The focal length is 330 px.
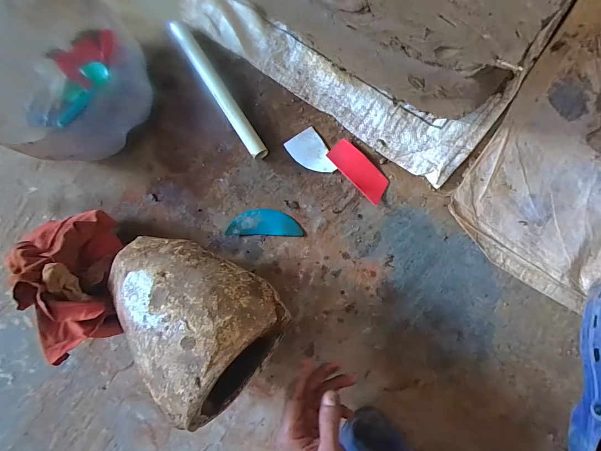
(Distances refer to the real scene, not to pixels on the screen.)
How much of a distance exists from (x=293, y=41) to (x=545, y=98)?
0.393 metres

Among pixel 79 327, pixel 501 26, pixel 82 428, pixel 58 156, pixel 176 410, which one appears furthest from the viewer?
pixel 82 428

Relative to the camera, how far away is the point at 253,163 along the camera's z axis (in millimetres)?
534

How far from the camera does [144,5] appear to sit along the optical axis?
1.828ft

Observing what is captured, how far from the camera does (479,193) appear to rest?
1.615 ft

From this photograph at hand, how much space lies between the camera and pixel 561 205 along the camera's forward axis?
1.564 feet

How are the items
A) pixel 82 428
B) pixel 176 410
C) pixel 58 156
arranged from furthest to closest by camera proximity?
1. pixel 82 428
2. pixel 58 156
3. pixel 176 410

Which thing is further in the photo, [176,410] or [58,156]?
[58,156]

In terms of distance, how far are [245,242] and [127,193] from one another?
8.27 inches

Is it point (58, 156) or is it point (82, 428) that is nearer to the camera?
point (58, 156)

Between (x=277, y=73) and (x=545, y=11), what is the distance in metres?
0.352

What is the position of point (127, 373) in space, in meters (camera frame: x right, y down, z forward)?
(-0.282, 0.242, 0.538)

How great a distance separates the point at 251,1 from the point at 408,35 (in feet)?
1.032

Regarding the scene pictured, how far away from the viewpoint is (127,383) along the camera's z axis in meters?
0.534

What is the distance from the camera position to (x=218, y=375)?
34.5 centimetres

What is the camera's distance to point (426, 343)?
487 millimetres

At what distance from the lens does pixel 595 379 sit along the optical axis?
42.6 cm

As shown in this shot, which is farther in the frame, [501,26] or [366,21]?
[366,21]

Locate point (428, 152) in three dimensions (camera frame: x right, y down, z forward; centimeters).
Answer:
(19.5, -11.2, 50.4)

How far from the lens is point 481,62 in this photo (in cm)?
32.4

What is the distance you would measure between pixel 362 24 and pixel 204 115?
0.280 m

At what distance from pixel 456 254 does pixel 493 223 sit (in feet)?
0.231

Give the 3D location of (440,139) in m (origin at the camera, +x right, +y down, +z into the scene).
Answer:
(0.214, -0.131, 0.504)
